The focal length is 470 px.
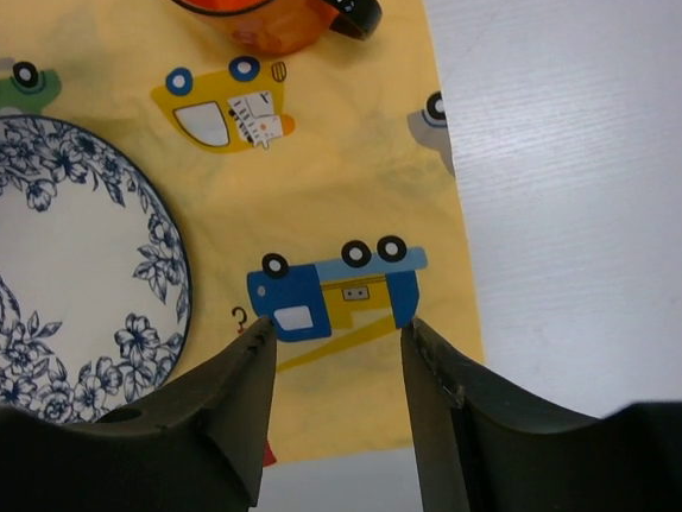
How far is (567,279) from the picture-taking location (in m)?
0.283

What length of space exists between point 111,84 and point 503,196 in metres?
0.259

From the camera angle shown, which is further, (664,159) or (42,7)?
(42,7)

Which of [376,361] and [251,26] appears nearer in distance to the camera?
[251,26]

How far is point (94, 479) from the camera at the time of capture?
0.156ft

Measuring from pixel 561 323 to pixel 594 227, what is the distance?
0.203 ft

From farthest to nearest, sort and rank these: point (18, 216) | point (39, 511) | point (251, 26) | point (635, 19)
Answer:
point (18, 216), point (635, 19), point (251, 26), point (39, 511)

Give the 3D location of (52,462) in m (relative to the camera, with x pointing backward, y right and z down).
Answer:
(-0.041, -0.026, 0.018)

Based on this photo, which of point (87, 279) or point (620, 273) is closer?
point (620, 273)

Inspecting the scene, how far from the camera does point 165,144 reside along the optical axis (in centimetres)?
30.2

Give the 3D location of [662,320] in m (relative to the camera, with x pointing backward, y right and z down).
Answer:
(-0.279, 0.195, 0.039)

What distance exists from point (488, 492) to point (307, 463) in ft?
0.960

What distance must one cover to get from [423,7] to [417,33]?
0.048 ft

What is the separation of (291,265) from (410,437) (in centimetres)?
14.1

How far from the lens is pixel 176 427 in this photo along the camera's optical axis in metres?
0.066

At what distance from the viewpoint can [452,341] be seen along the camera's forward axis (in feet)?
0.980

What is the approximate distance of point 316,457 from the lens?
0.328 meters

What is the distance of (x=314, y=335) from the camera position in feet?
1.015

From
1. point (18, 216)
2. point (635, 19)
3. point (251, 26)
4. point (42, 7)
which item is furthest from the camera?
point (18, 216)

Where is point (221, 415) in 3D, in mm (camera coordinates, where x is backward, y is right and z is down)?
(-84, -21, 29)

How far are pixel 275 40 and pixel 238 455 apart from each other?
22.5 cm

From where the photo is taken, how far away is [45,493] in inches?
1.60

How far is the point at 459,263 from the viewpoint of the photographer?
29.0 centimetres
